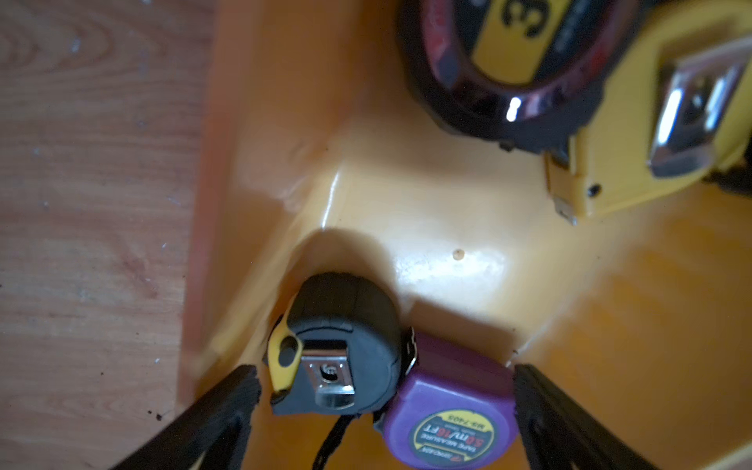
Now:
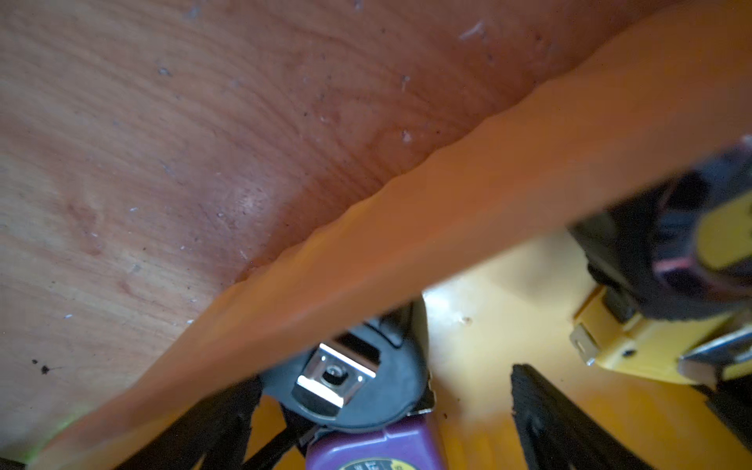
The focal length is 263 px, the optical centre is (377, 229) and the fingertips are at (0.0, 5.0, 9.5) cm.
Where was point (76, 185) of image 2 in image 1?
[123, 243]
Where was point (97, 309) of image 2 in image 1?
[173, 345]
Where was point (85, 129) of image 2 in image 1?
[113, 194]
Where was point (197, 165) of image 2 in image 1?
[191, 186]
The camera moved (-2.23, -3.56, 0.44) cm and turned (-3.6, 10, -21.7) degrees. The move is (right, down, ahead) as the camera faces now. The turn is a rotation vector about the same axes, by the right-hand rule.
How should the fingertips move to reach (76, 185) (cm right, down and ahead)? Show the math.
In image 1: (123, 243)
Lens distortion: small
Corrected for the turn = (123, 243) rotated by (3.6, -10, 21.7) degrees = (32, 101)
Shift in y = 101 − 185 = -84 px
Pixels from centre = 101 − 229 = -128 px
Depth = (focal length × move down − pixels from centre × move ahead) / shift = (263 × (-3.56) − (-128) × 0.44) / (-84) = (-936.28 − (-56.32)) / (-84) = -879.96 / (-84) = 10.5 cm
Right of the camera = (x − centre x) × depth / focal length = (76 − 377) × 10.5 / 263 = -12.0 cm
Down from the camera = (y − centre y) × depth / focal length = (185 − 229) × 10.5 / 263 = -1.8 cm
Offset = (right, down, depth) − fingertips = (-12.0, -1.8, 10.5) − (0.0, 5.0, 9.5) = (-12.0, -6.8, 1.0) cm
Would closing now pinch that exact spot? no
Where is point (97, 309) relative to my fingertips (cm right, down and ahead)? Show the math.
In image 1: (173, 345)
Lens distortion: small
Corrected for the turn = (173, 345) rotated by (3.6, -10, 21.7) degrees = (60, 240)
Shift in y = 240 − 309 = -69 px
Pixels from centre = 240 − 229 = 11 px
Depth = (focal length × move down − pixels from centre × move ahead) / shift = (263 × (-3.56) − 11 × 0.44) / (-69) = (-936.28 − 4.84) / (-69) = -941.12 / (-69) = 13.6 cm
Right of the camera ≈ -14.5 cm
Down from the camera ≈ 3.9 cm
Offset = (right, down, depth) − fingertips = (-14.5, 3.9, 13.6) − (0.0, 5.0, 9.5) = (-14.5, -1.1, 4.1) cm
Would closing now pinch that exact spot? no
